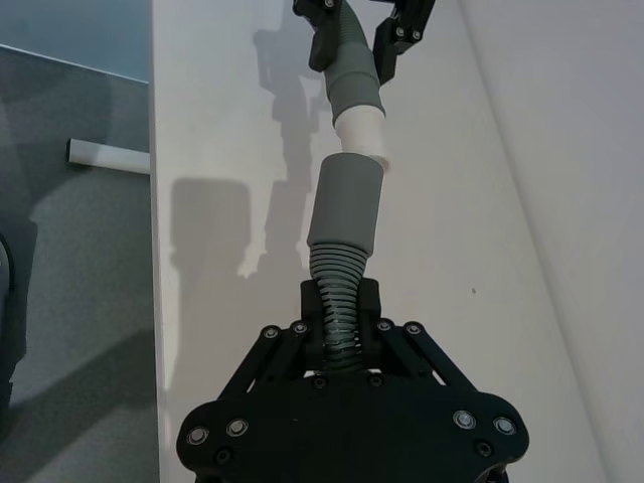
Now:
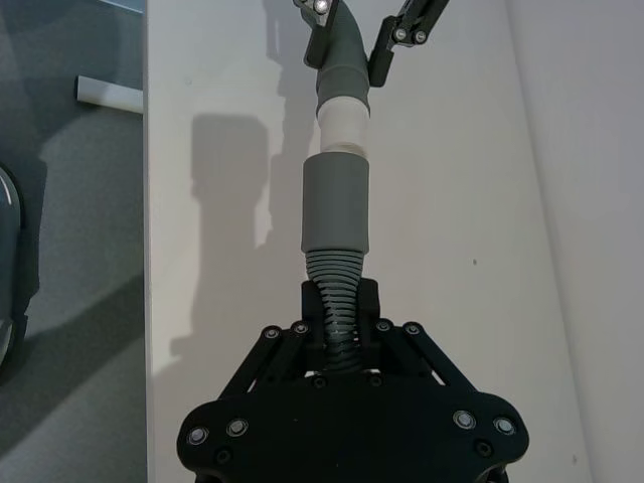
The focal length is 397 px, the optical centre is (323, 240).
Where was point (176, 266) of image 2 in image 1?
[188, 307]
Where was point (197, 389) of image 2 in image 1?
hidden
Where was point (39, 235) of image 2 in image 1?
[27, 297]
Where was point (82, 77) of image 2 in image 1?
[74, 140]
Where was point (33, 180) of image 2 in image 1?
[23, 242]
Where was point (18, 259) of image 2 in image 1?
[4, 323]
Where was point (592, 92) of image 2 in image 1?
[563, 128]
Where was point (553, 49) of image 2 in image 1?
[523, 93]
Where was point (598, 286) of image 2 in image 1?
[594, 310]
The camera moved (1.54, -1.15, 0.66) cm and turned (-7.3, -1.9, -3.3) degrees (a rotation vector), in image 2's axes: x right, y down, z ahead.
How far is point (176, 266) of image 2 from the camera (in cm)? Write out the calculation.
In image 1: (188, 307)
Lens distortion: small
Corrected for the turn = (188, 307) rotated by (7.3, 1.9, 3.3) degrees = (202, 248)
Parallax in x = 202 − 176 = 26 px
Pixels from centre = 202 − 323 = -121 px
Depth = (focal length × move right − pixels from centre × move ahead) ÷ parallax = (397 × 1.54 − (-121) × 0.66) ÷ 26 = (611.38 − (-79.86)) ÷ 26 = 691.24 ÷ 26 = 26.6 cm
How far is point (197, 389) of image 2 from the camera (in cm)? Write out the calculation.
In image 1: hidden, so can't triangulate
Depth by eye ≈ 24.1 cm
